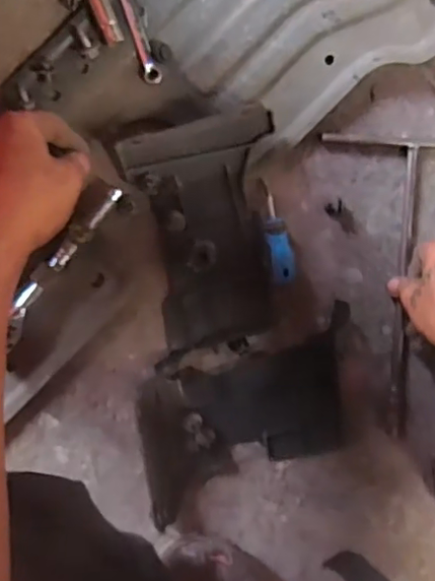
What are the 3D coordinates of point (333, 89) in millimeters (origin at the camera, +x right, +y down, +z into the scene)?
(108, -189, 578)

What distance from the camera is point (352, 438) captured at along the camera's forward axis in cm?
64.9

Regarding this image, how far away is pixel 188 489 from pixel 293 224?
280 millimetres

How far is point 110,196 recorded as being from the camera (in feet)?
1.81

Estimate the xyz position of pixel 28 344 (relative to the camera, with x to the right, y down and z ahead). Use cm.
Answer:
(-17.9, 5.1, 57.5)

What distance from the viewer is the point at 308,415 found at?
63.4 centimetres

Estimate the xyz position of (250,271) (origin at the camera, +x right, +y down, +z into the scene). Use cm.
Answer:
(3.2, -1.9, 59.9)

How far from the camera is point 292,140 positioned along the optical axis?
1.923 feet

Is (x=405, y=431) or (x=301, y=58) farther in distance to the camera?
(x=405, y=431)

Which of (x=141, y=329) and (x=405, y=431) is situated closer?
(x=141, y=329)

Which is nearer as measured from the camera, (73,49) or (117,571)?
(117,571)

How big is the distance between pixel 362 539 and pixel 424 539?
0.229 ft

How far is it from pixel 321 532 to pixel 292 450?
9.7cm

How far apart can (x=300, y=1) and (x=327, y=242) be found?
22.7cm

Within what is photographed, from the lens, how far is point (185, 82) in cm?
56.0

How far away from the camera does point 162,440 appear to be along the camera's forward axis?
0.59 m

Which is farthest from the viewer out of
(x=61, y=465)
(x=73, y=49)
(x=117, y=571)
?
(x=61, y=465)

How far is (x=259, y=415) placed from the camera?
0.62m

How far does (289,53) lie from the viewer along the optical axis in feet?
1.86

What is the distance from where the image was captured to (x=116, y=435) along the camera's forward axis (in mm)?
610

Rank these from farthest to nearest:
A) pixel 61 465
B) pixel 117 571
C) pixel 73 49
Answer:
pixel 61 465 → pixel 73 49 → pixel 117 571

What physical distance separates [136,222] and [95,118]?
4.04 inches

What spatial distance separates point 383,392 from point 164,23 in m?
0.42
